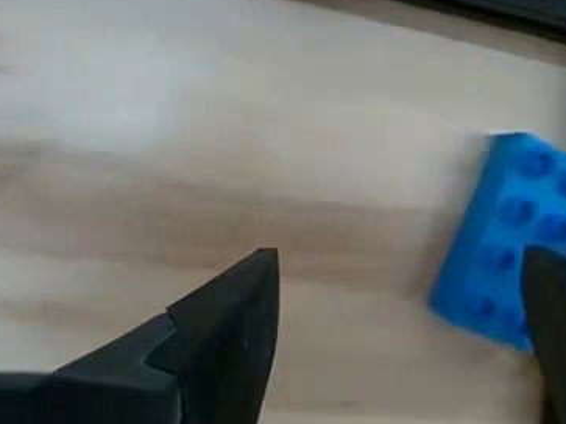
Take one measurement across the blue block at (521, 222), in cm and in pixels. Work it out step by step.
True size ≈ 6.6 cm
Opposite edges: (478, 333), (551, 146)
Apparent size = √((551 − 478)² + (333 − 146)²) = 201 px
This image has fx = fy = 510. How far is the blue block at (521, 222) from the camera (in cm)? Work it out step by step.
Distance = focal length × true size / apparent size = 510 × 6.6 / 201 = 16.7 cm
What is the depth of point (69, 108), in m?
0.145
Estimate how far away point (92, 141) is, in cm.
14.7
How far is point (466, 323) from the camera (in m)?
0.162
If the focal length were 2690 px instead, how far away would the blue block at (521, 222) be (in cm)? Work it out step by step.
Distance = focal length × true size / apparent size = 2690 × 6.6 / 201 = 88.3 cm
